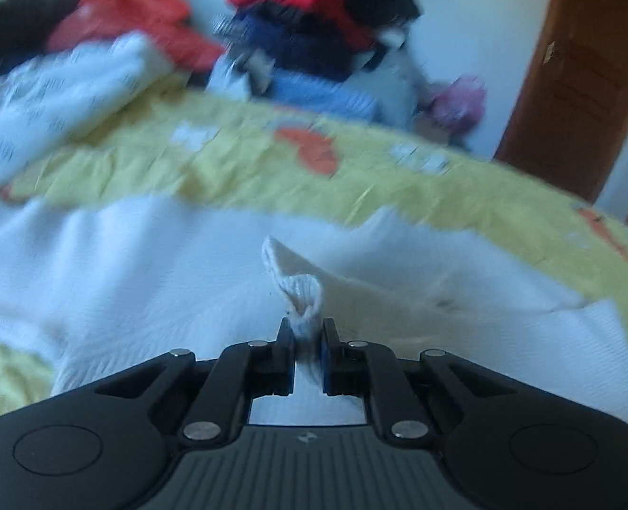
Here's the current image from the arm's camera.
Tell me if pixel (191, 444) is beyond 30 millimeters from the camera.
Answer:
Yes.
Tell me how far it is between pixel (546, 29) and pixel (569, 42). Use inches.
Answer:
Best guess: 6.8 inches.
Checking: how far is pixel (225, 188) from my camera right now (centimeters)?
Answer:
Its depth is about 34.0 centimeters.
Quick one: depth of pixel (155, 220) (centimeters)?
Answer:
Roughly 25.6 centimeters.
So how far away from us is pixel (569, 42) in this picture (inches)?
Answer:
It's roughly 56.6 inches from the lens.
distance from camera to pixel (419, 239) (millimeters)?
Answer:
Somewhere near 334 millimeters.
